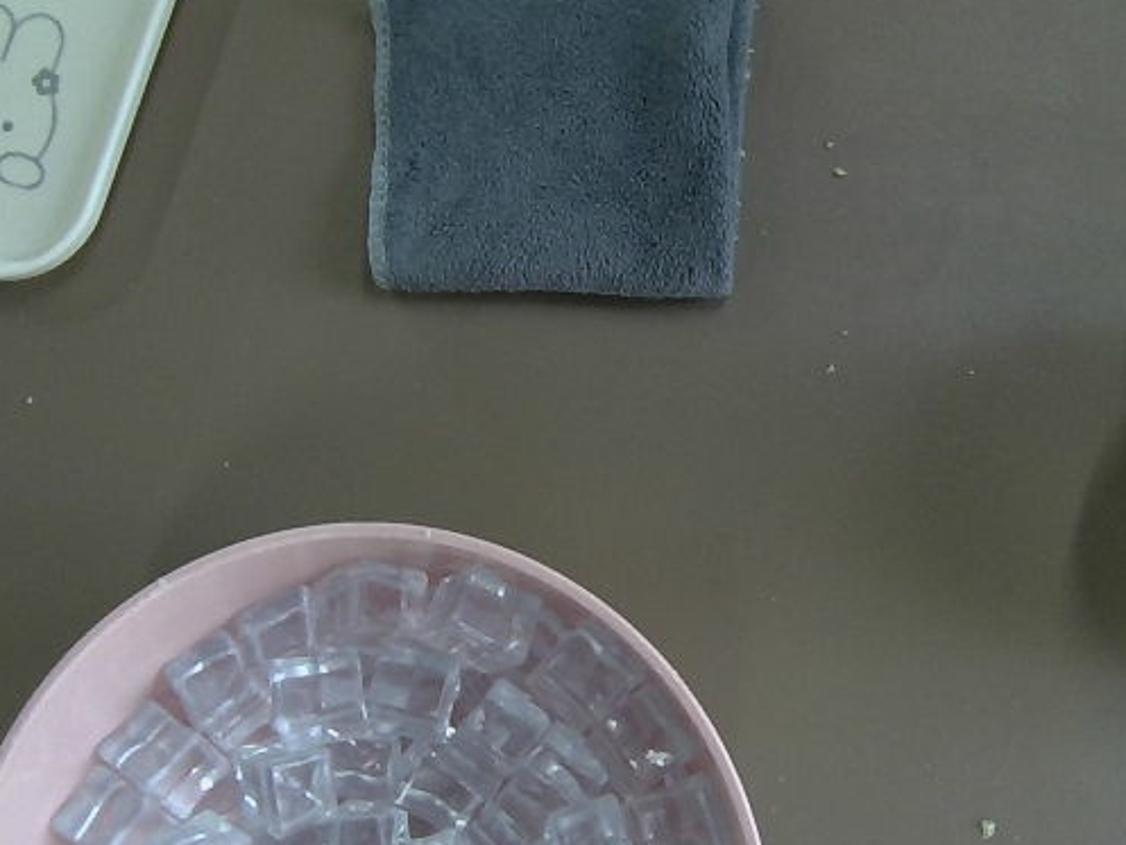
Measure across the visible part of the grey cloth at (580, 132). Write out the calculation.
Physical size ≈ 12.4 cm
Edge pixels: (377, 132), (739, 132)
Size in the image = 739 - 377 = 362 px
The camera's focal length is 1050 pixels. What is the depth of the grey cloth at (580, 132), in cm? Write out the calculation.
Distance = focal length · physical size / size in the image = 1050 · 12.4 / 362 = 36.0 cm
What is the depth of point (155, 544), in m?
0.361
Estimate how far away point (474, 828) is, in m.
0.291
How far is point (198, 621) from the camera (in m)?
0.276
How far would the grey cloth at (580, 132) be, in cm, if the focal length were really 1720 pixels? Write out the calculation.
Distance = focal length · physical size / size in the image = 1720 · 12.4 / 362 = 58.9 cm
